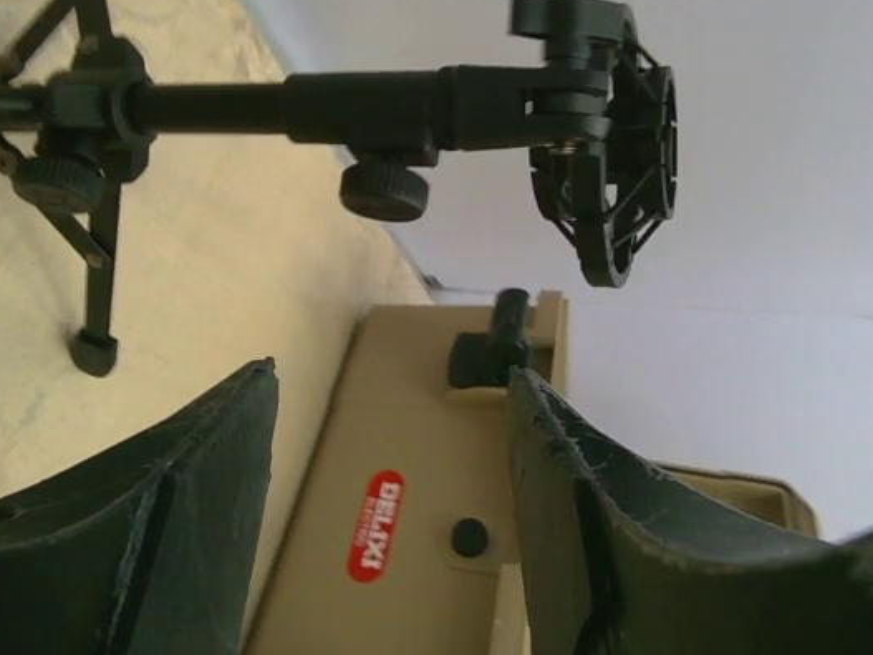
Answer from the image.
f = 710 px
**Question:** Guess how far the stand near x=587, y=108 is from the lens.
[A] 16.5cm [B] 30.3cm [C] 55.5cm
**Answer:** A

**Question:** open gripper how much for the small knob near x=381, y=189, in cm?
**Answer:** 1.4cm.

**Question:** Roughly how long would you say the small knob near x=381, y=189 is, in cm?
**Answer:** 2.1cm.

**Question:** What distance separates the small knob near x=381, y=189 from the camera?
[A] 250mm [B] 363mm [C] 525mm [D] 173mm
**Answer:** D

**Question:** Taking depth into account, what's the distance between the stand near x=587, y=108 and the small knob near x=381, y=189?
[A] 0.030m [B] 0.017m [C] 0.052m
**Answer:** C

